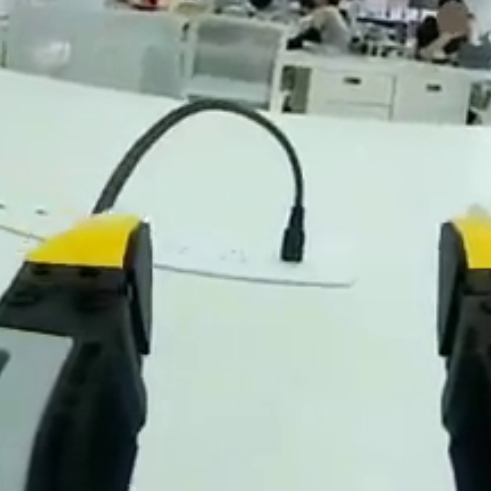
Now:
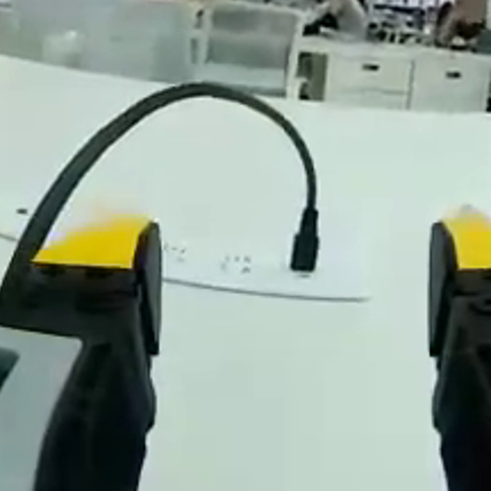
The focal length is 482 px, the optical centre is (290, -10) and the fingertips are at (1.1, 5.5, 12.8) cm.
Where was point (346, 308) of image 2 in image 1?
[332, 292]
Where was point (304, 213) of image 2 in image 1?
[292, 211]
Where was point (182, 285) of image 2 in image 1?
[178, 272]
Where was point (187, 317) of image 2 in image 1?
[184, 302]
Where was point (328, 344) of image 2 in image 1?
[316, 321]
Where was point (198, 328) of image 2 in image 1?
[195, 312]
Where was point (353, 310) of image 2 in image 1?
[339, 295]
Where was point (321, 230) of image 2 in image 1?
[307, 226]
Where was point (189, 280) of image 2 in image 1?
[184, 268]
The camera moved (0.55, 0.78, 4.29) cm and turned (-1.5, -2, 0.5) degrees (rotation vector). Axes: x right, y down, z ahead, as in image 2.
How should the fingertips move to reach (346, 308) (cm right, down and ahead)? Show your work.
In image 1: (332, 292)
Lens distortion: too large to triangulate
Estimated depth ≈ 23.5 cm
Right of the camera ≈ 3.3 cm
Down from the camera ≈ 18.5 cm
From the fingertips = (right, down, depth) - fingertips = (3.3, 18.5, 23.5) - (1.1, 5.5, 12.8) = (2.2, 13.0, 10.7) cm
Would the fingertips close on that exact spot? no
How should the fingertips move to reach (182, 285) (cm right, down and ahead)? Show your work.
In image 1: (178, 272)
Lens distortion: significant, but it mostly cancels in the depth
Without the rotation = (178, 272) rotated by (1.5, 2, -0.5) degrees = (199, 254)
Parallax in y = 254 - 285 = -31 px
Pixels from centre = 254 - (-10) = 264 px
Depth = (focal length * move down - pixels from centre * move ahead) / parallax = (482 * 0.78 - 264 * 4.29) / (-31) = (375.96 - 1132.56) / (-31) = -756.6 / (-31) = 24.4 cm
Right of the camera ≈ -6.4 cm
Down from the camera ≈ 17.6 cm
From the fingertips = (right, down, depth) - fingertips = (-6.4, 17.6, 24.4) - (1.1, 5.5, 12.8) = (-7.5, 12.1, 11.6) cm
Would the fingertips close on that exact spot? no
